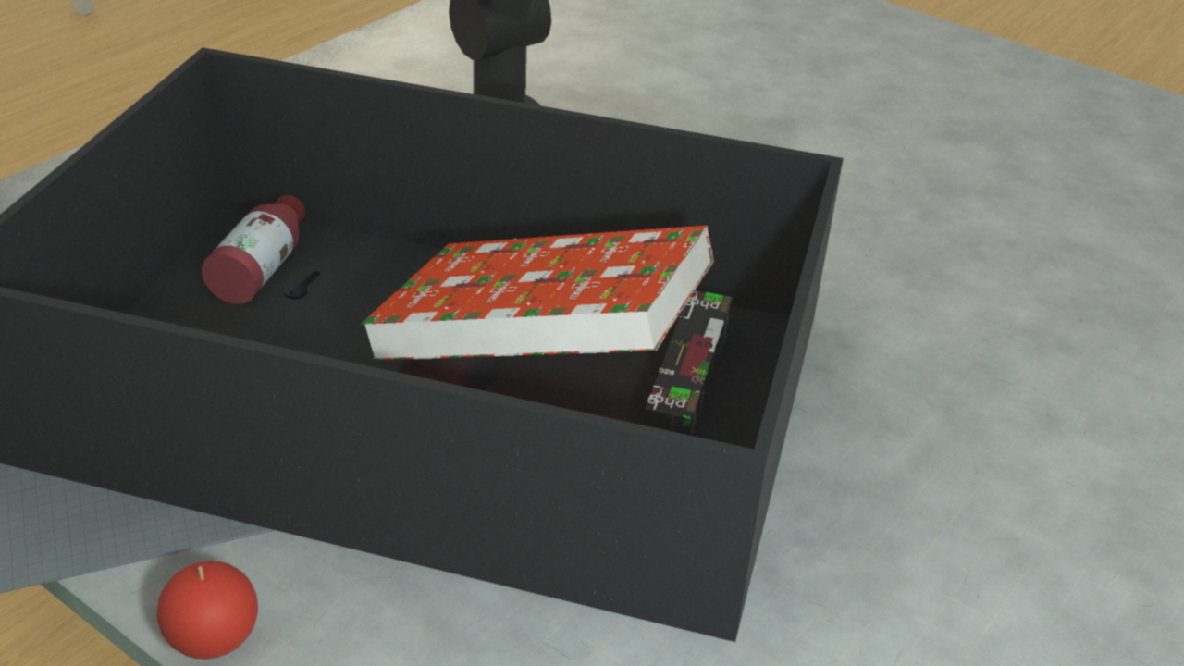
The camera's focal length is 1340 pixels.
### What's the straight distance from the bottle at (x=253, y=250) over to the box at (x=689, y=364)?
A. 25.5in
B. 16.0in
B

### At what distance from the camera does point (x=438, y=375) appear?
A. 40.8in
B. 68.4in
A

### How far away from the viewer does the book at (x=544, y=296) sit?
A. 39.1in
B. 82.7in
A

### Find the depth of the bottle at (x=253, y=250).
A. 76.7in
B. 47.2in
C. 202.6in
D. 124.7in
B

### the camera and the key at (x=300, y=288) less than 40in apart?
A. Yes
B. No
B

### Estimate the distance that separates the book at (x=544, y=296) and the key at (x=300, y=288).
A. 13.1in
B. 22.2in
A

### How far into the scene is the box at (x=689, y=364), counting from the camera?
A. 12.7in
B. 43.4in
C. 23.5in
B

